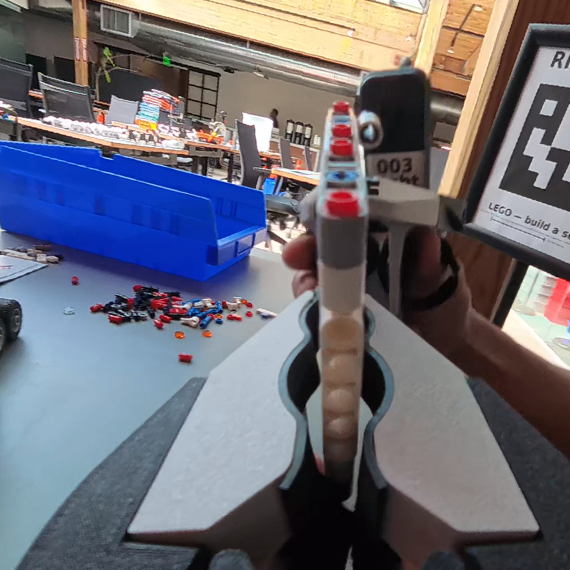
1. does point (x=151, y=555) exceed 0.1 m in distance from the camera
No.
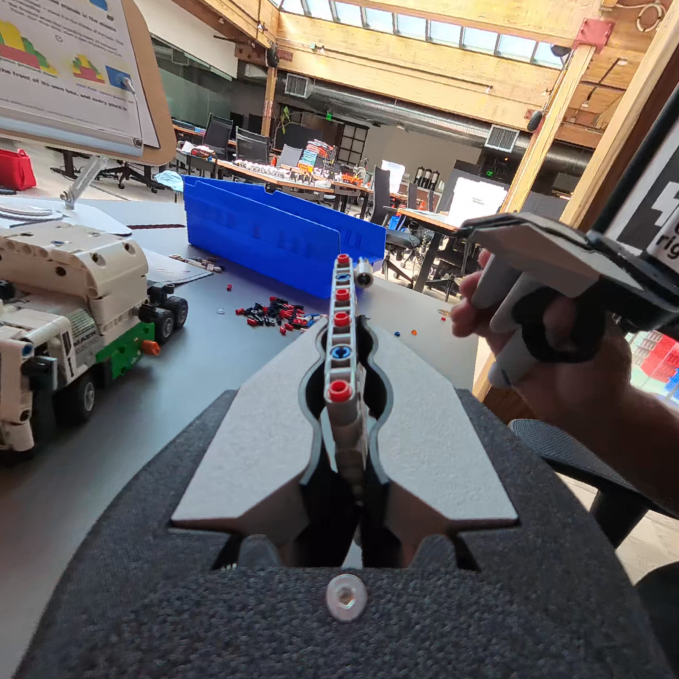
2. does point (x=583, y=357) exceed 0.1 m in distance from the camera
Yes.
